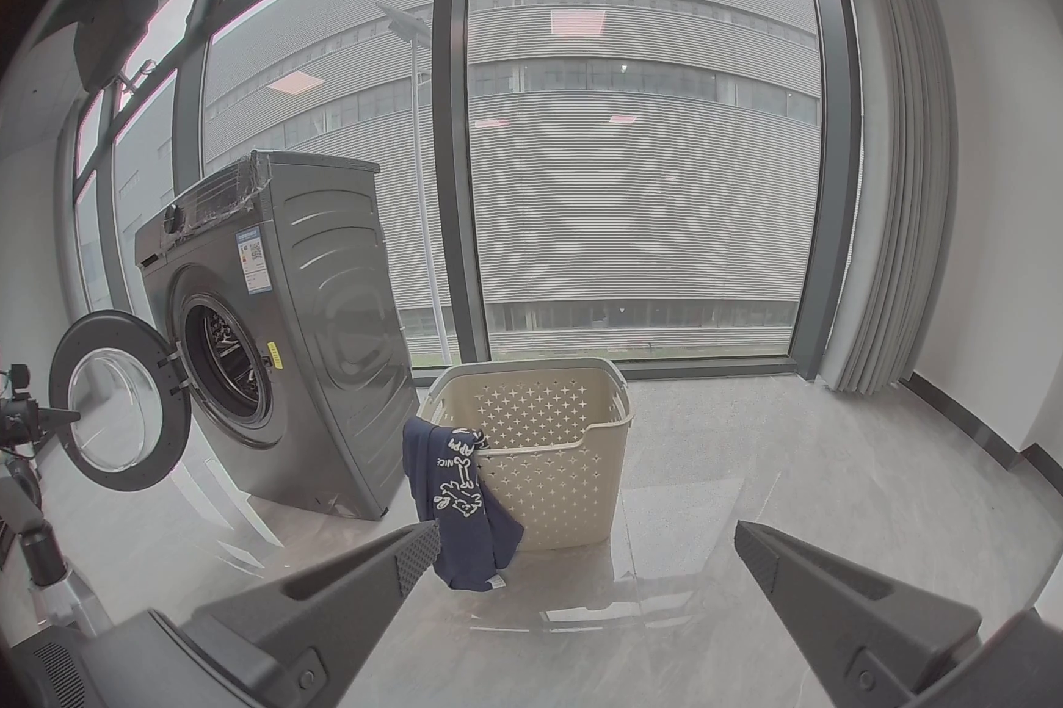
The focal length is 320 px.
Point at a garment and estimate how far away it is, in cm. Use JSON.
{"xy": [478, 533], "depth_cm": 48.1}
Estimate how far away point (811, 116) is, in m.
0.906
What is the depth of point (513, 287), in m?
1.210
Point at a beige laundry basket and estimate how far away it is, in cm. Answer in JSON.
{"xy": [555, 420], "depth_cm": 76.0}
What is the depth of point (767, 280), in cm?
123.3
